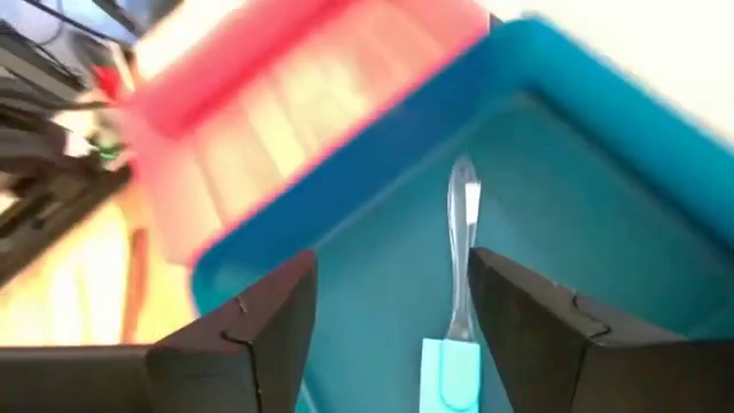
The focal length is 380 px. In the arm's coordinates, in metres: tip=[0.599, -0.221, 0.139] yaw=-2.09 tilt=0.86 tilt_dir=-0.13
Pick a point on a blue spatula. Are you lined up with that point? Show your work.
Blue spatula: at (451, 369)
Going straight down, the gripper lands at: (476, 320)
Gap right in the image: about -0.014 m
Gap up in the image: about -0.028 m
Image right, in the arm's axes = (cos(yaw), sin(yaw)) = (cos(-2.09), sin(-2.09)) = (-0.496, -0.868)
Image up, in the arm's axes = (-sin(yaw), cos(yaw)) = (0.868, -0.496)
Move = gap right * image right + gap up * image up = -0.014 * (-0.496, -0.868) + (-0.028) * (0.868, -0.496) = (-0.017, 0.026) m
New position = tip + move = (0.599, -0.221) + (-0.017, 0.026) = (0.582, -0.195) m
Distance to move = sqrt((-0.017)^2 + 0.026^2) = 0.031 m
Lined up (within 0.02 m)? 0.031 >= 0.02, so no
